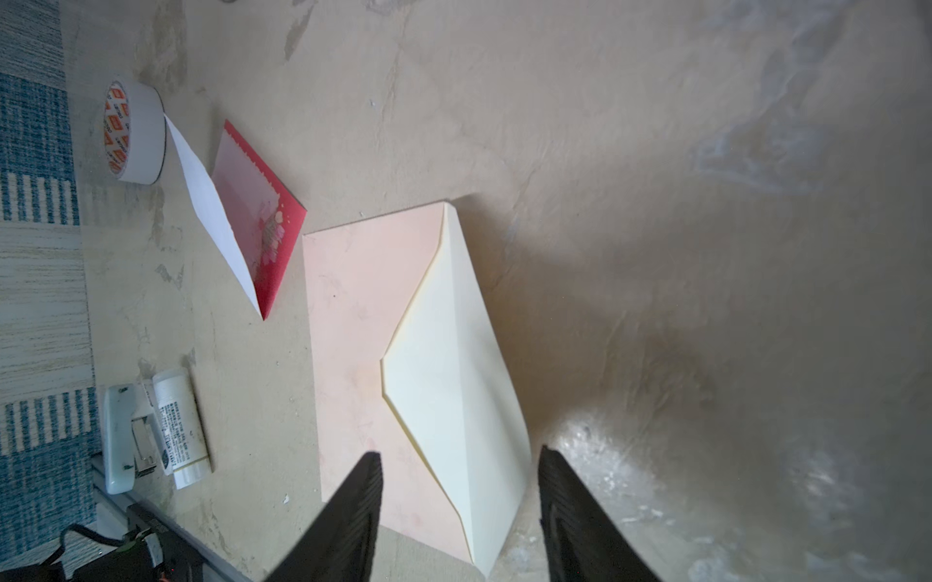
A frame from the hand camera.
If you index the photo as a matrix with rows counted from the top, does the peach envelope sit in a later row than the letter?
yes
Would lifting the letter straight up in the picture leave it on the left side of the image?
yes
Should someone who says the peach envelope appears left of the gripper in the wrist camera view be corrected?
no
